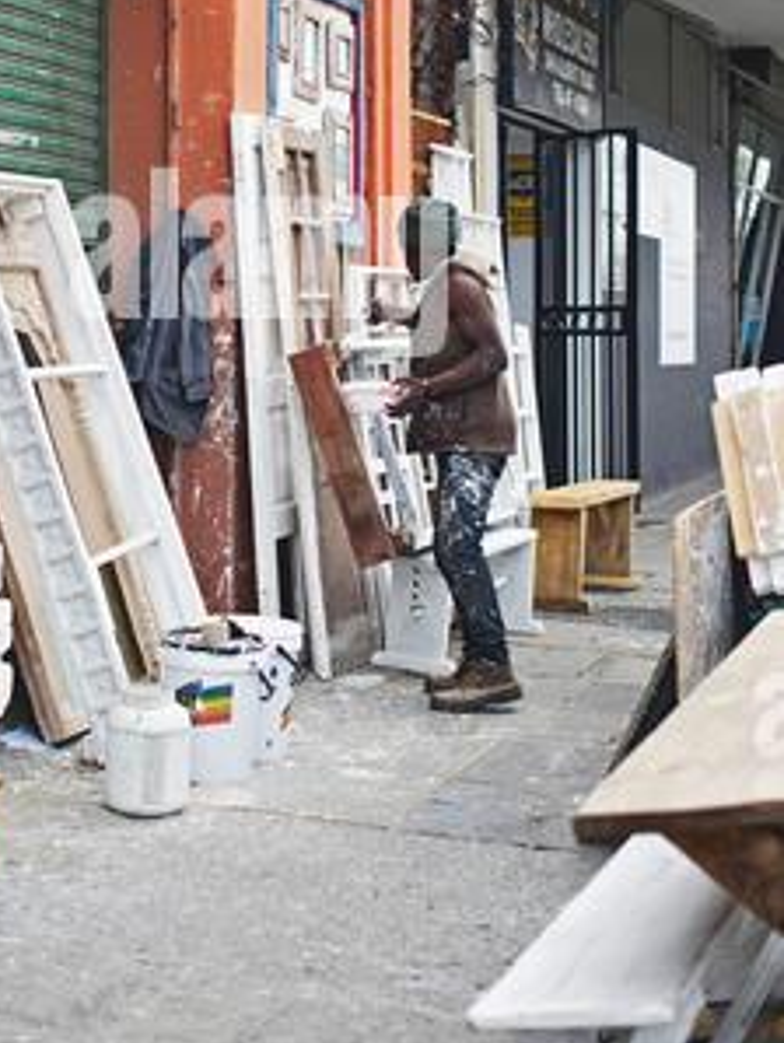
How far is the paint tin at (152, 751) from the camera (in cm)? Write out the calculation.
Endpoints: (150, 684), (145, 819)
Physical size ≈ 40.6 cm
Size in pixels = √((150 - 145)² + (819 - 684)²) = 135 px
Focal length ≈ 1880 px
Depth = focal length × physical size / size in pixels = 1880 × 40.6 / 135 = 565.4 cm
